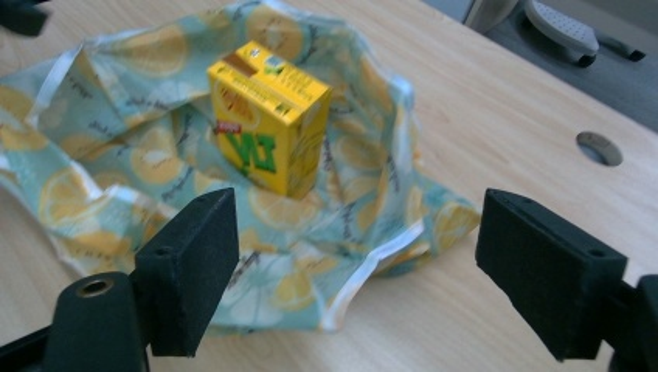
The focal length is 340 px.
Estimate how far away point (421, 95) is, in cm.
37.2
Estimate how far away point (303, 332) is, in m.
0.22
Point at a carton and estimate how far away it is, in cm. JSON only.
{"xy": [267, 117], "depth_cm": 18.6}
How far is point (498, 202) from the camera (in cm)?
8.8
